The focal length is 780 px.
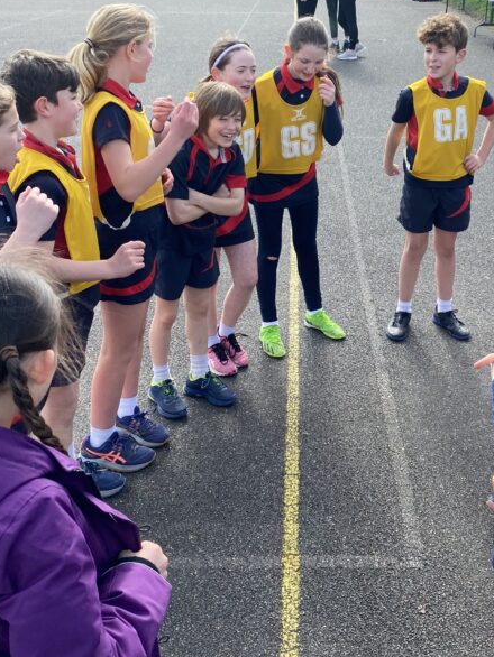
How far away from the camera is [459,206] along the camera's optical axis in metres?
4.30

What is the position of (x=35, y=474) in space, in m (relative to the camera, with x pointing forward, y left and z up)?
(1.30, 0.34, -0.23)

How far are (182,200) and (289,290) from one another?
1873 millimetres

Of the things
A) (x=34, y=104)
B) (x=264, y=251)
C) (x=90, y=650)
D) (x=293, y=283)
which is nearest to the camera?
(x=90, y=650)

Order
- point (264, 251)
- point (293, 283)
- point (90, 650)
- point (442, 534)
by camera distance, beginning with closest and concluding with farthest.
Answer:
1. point (90, 650)
2. point (442, 534)
3. point (264, 251)
4. point (293, 283)

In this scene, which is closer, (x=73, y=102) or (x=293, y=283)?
(x=73, y=102)

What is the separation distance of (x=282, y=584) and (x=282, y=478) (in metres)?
0.62

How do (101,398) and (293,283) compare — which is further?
(293,283)

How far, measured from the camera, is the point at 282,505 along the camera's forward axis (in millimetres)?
3416

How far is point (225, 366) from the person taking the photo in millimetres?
4362

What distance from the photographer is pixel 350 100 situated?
1014cm

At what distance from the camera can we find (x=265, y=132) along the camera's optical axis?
13.4 ft

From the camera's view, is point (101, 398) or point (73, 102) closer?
point (73, 102)

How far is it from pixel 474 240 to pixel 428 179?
1.94m

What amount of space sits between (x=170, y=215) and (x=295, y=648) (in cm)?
192

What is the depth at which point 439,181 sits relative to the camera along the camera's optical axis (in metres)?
4.24

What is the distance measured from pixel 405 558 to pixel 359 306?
2.23 metres

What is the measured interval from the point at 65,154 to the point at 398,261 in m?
3.39

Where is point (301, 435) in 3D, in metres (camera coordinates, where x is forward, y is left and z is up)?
(3.85, -0.27, -0.51)

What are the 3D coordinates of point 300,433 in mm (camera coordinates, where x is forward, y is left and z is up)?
(3867, -264, -505)

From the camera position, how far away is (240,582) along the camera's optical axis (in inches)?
119

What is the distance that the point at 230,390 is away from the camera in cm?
414

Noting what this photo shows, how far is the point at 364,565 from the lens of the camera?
309cm
